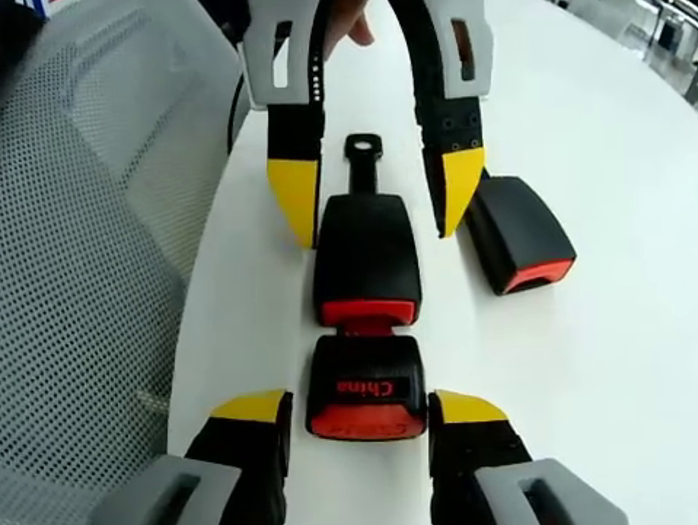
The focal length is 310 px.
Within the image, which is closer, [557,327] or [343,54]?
[557,327]

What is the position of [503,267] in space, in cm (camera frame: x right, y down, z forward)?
(8.2, 0.4, 15.0)

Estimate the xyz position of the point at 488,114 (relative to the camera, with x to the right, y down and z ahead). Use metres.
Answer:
(0.138, -0.143, 0.257)

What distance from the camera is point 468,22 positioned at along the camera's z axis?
0.09 meters

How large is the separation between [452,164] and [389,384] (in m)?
0.10

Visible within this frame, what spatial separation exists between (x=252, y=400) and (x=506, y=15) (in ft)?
2.98

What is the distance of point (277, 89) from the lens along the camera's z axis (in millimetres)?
103

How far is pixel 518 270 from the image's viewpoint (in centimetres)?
14.1

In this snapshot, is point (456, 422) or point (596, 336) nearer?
point (456, 422)

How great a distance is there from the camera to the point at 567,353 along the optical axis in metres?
0.14

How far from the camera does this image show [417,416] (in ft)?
0.35

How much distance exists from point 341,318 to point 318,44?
0.390 feet

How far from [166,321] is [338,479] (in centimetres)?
15.1

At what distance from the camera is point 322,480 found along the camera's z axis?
121mm

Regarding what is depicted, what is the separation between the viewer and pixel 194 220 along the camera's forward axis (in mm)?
228

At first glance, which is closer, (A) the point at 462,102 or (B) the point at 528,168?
(A) the point at 462,102

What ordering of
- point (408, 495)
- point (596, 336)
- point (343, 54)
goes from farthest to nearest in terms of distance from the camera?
point (343, 54)
point (596, 336)
point (408, 495)

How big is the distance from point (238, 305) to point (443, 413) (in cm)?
12.6

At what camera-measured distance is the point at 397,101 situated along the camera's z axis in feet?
0.88

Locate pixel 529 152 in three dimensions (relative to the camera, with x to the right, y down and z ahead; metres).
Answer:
(0.161, -0.095, 0.228)

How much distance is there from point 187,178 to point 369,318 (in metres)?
0.20

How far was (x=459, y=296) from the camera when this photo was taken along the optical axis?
16.6cm

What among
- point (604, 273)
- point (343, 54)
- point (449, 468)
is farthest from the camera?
point (343, 54)
